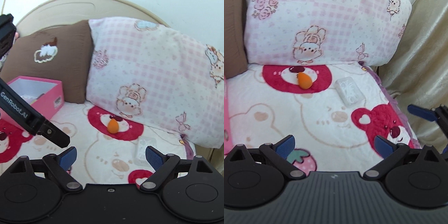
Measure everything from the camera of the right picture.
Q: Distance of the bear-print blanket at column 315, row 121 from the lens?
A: 0.326 metres
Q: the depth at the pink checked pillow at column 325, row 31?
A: 0.331 metres
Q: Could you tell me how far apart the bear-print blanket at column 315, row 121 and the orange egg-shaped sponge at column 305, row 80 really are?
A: 0.116 metres
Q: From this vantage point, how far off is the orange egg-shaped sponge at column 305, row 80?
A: 0.345 metres
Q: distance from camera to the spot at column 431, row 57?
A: 0.505 metres
